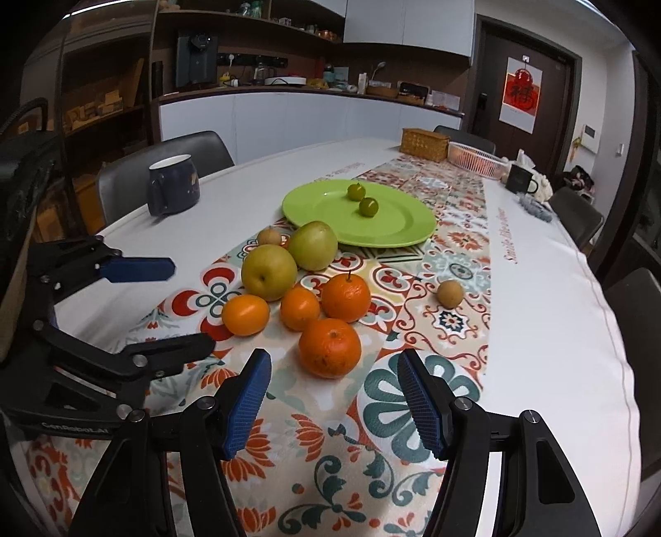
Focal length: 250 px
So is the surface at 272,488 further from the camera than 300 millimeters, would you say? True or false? False.
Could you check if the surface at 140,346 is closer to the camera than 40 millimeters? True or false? False.
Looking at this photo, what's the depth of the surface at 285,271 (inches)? Estimated at 8.0 inches.
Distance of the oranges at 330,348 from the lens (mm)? It's 155 millimeters away.
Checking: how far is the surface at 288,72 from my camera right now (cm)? Approximately 148.0 centimeters.
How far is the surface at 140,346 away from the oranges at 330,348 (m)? Around 0.109 meters.
